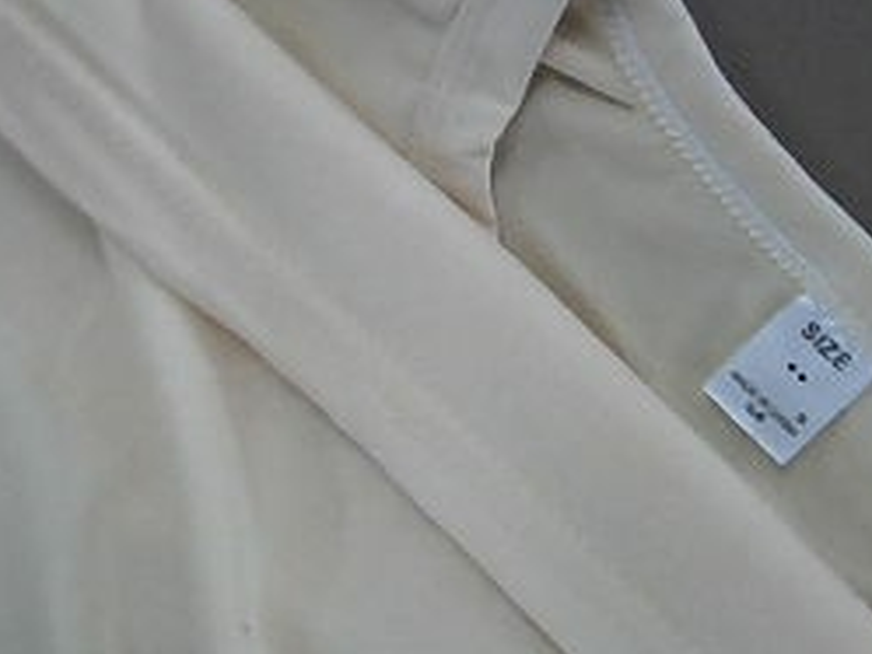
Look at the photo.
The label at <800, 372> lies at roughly 0.286 meters from the camera.
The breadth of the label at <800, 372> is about 0.024 meters.
